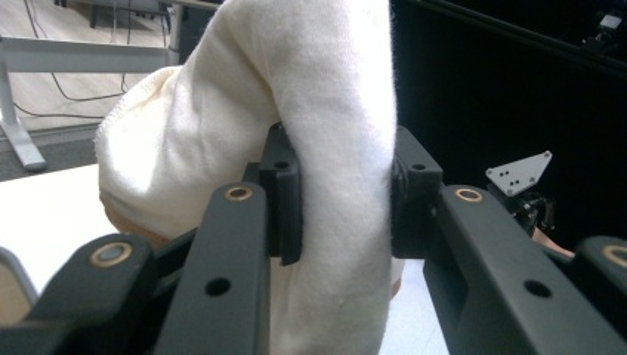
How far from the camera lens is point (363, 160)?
3.42 inches

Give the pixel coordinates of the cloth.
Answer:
(326, 111)

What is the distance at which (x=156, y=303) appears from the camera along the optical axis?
6.3 centimetres

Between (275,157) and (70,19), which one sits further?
(70,19)

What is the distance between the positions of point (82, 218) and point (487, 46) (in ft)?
2.419

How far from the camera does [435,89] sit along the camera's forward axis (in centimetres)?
71.7

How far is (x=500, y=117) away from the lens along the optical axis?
644 millimetres

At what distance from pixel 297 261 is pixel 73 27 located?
357.6 cm

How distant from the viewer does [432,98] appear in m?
0.725

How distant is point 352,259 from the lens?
8.9 cm

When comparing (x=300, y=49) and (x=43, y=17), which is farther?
(x=43, y=17)

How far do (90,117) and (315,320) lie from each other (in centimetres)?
208.6

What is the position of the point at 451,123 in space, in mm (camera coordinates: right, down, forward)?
(304, -120, 706)

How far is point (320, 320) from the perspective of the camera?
9.2cm

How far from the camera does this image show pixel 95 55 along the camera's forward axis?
4.868 ft

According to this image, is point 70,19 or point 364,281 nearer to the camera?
point 364,281

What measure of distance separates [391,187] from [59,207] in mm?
424

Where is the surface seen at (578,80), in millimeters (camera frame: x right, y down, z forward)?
(461, -169, 554)
